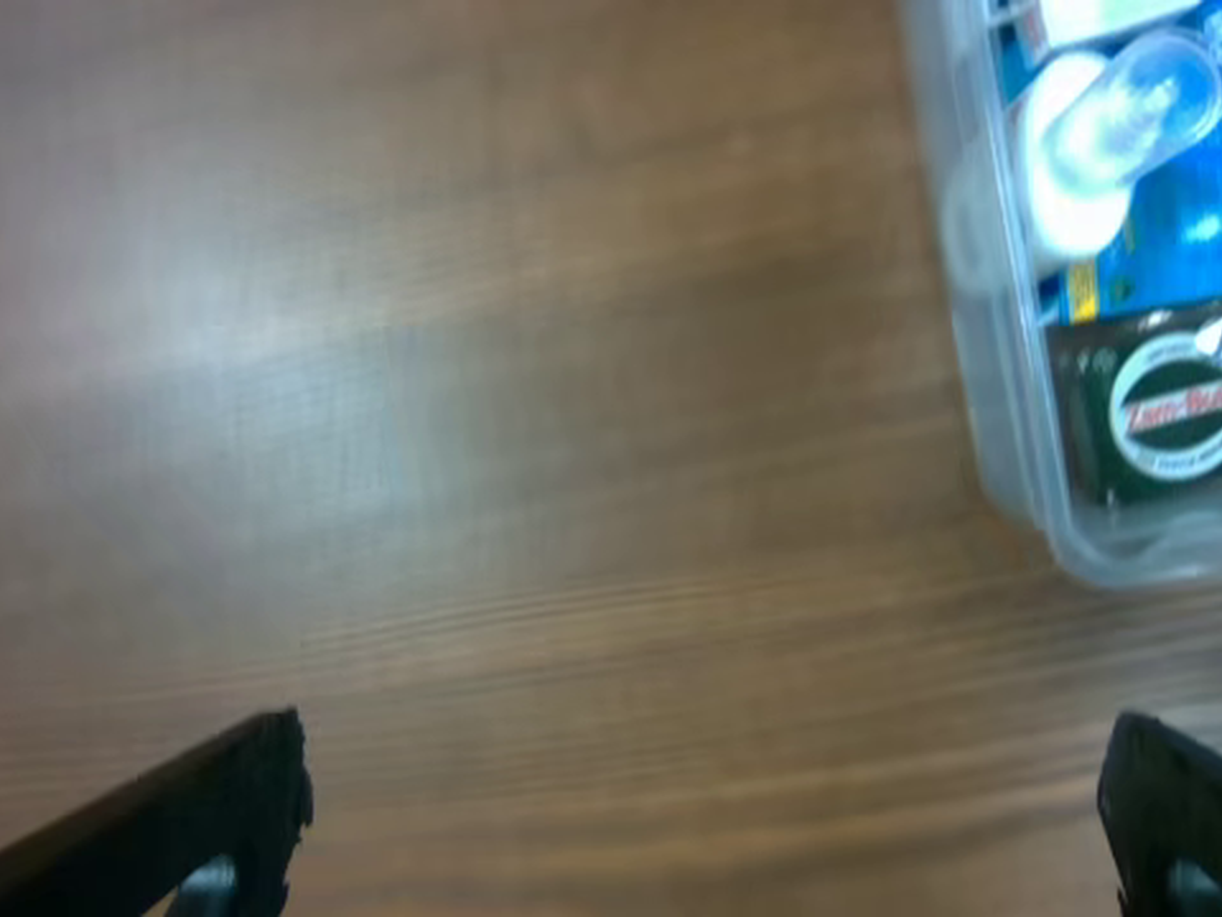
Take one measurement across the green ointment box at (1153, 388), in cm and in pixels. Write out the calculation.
Physical span: about 7.0 cm
Edges: (1137, 320), (1178, 491)
Apparent span = sqrt((1178 - 1137)^2 + (491 - 320)^2) = 176 px
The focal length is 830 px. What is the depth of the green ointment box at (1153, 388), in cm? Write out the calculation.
Depth = focal length * physical span / apparent span = 830 * 7.0 / 176 = 33.0 cm
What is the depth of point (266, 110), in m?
0.352
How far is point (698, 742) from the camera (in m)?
0.360
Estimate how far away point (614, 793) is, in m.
0.362
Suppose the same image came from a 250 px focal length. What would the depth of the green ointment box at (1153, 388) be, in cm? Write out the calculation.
Depth = focal length * physical span / apparent span = 250 * 7.0 / 176 = 9.9 cm
